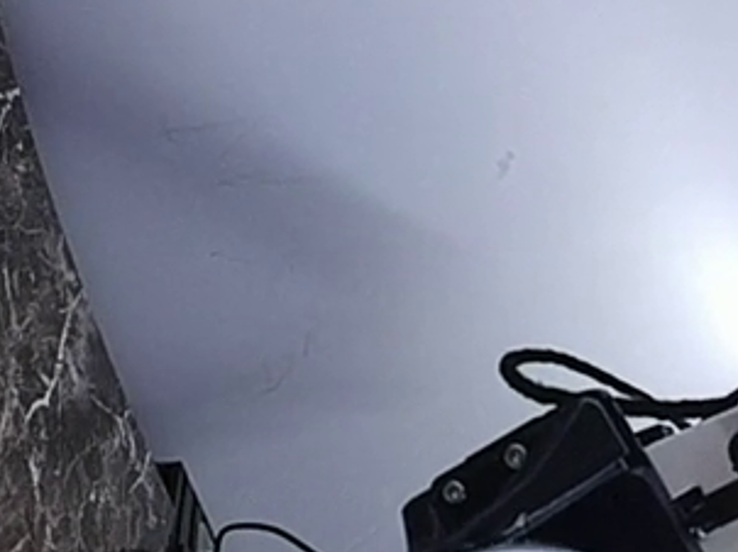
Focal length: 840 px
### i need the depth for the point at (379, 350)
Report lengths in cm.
Approx. 81.8 cm

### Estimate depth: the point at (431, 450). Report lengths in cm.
Approx. 86.2 cm

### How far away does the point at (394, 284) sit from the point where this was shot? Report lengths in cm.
Approx. 79.6 cm

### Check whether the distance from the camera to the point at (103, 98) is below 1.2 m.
Yes

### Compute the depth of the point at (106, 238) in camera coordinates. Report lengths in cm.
Approx. 74.8 cm

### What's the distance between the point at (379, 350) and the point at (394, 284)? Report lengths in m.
Approx. 0.069 m

